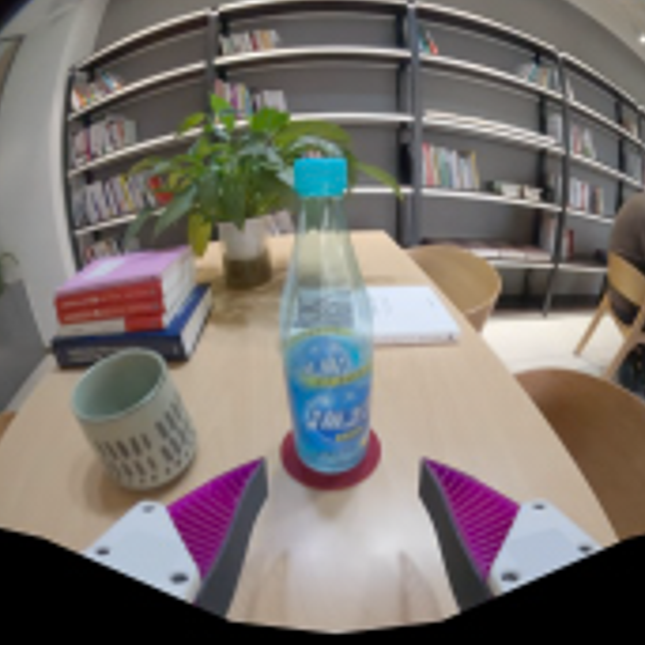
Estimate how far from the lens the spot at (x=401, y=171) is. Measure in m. 1.849 m
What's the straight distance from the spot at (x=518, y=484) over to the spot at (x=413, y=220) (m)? 1.668 m
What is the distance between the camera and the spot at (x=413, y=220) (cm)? 169.7 cm
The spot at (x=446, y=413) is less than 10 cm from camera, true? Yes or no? no
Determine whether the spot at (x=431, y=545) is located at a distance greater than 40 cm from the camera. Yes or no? no
